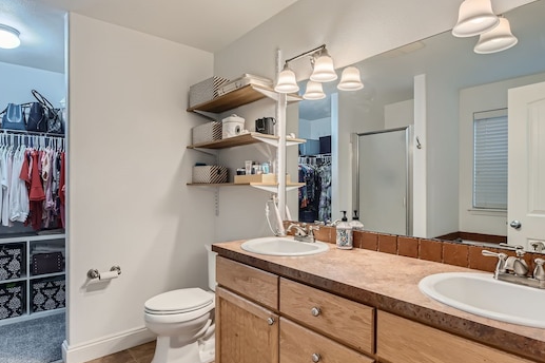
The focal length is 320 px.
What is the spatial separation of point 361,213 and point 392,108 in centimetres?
59

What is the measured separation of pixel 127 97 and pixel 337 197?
70.1 inches

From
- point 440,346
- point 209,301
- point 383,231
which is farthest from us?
point 209,301

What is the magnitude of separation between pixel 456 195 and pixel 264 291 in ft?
3.19

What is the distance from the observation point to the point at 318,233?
199 cm

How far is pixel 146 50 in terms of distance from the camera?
2.57 metres

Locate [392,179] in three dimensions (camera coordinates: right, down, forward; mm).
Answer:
(638, -7, 1719)

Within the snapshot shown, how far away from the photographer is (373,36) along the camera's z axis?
1.76 metres

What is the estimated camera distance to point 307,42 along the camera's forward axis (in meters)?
2.12

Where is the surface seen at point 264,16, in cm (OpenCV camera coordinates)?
(-6, -119, 234)

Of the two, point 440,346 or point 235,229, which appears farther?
point 235,229

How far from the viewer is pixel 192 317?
2.01 m

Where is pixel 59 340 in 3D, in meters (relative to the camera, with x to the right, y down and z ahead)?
(-1.70, 1.27, 2.47)

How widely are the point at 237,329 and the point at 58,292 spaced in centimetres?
233

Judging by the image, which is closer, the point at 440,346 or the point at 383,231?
the point at 440,346

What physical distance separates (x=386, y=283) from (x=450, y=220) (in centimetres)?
56

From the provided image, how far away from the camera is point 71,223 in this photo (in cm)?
219

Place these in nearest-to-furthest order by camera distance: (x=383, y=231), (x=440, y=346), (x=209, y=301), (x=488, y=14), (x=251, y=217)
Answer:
(x=440, y=346), (x=488, y=14), (x=383, y=231), (x=209, y=301), (x=251, y=217)

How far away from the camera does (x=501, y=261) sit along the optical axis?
115 cm

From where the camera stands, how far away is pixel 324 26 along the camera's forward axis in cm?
201

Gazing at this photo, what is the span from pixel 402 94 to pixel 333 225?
32.0 inches

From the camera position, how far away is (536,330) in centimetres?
76

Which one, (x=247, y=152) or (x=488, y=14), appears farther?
(x=247, y=152)
